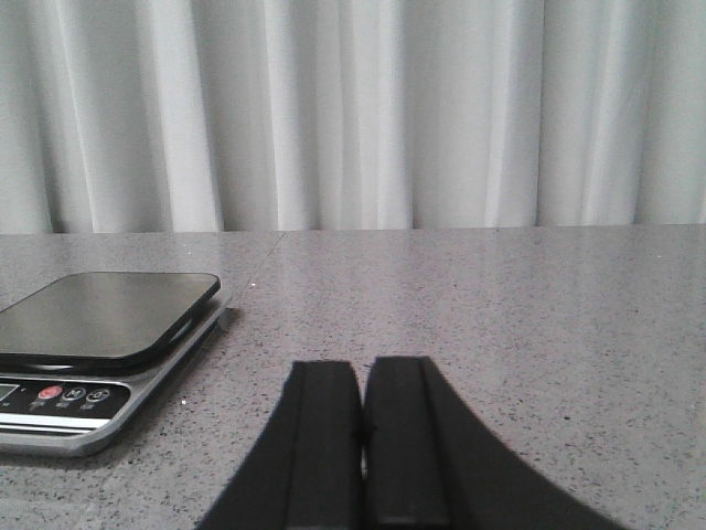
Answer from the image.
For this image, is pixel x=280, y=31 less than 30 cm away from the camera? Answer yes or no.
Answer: No
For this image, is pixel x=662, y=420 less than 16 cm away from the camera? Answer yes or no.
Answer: No
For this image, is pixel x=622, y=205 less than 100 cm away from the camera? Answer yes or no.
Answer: Yes
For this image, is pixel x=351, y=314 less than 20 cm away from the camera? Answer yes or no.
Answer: No
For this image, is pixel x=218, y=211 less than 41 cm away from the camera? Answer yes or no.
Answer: No
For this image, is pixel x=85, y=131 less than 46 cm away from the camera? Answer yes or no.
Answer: No
